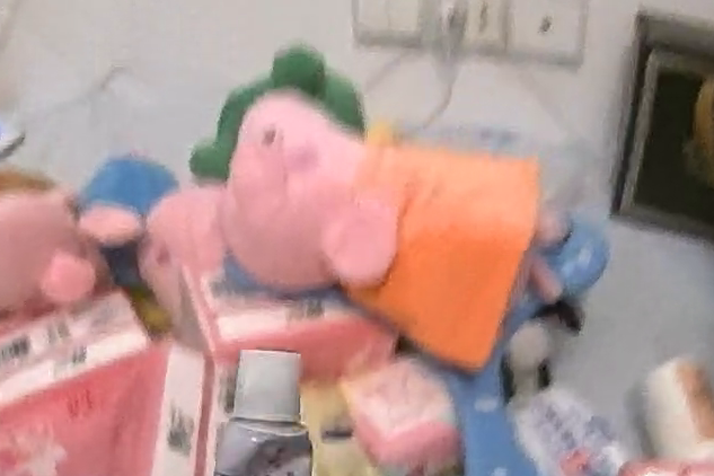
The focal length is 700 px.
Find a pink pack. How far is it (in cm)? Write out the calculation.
Location: (402, 412)
Opposite edges: (357, 439), (451, 405)
Size in pixels = sqrt((451 - 357)**2 + (439 - 405)**2) = 100 px
True size ~ 5.7 cm
Depth = focal length * true size / size in pixels = 700 * 5.7 / 100 = 39.9 cm
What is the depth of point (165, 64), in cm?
83.4
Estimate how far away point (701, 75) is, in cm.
45.7
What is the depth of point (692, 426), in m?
0.343
